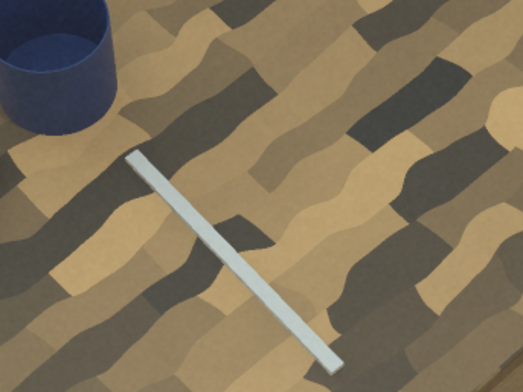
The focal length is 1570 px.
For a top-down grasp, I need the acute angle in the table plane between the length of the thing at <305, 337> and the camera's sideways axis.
~50 degrees

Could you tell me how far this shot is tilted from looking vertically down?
~32 degrees

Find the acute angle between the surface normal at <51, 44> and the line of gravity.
~0 degrees

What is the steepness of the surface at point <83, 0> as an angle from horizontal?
~90 degrees

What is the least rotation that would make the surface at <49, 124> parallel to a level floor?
~89 degrees

